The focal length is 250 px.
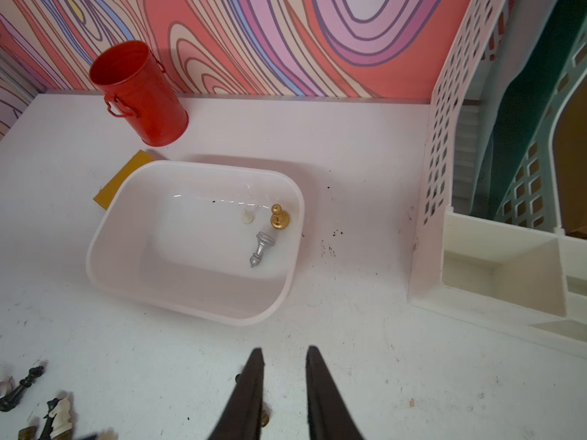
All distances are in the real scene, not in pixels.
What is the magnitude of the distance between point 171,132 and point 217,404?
0.391 metres

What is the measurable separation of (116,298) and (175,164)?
0.187m

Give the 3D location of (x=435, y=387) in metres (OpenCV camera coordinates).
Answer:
(0.141, 0.155, 0.249)

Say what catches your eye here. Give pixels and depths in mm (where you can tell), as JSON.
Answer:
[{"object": "organiser", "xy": [498, 266], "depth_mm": 272}, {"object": "red cup", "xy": [139, 94], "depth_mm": 359}, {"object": "yellow card", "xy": [118, 183]}]

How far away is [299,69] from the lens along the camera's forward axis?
42.8 centimetres

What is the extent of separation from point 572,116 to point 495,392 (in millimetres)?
248

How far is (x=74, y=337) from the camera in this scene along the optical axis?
1.016ft

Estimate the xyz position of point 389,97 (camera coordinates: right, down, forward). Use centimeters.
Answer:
(16.8, -20.1, 43.8)

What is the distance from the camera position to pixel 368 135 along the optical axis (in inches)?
15.23

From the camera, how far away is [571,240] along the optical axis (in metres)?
0.203

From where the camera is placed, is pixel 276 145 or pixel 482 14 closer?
pixel 482 14

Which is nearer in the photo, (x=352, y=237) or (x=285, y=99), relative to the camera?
(x=352, y=237)

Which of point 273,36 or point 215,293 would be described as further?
point 273,36

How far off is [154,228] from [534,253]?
17.52 inches

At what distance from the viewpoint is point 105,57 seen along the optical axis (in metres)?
0.374

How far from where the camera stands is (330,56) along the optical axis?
0.399 meters

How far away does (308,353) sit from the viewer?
9.5cm

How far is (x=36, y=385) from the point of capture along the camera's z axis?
0.954ft
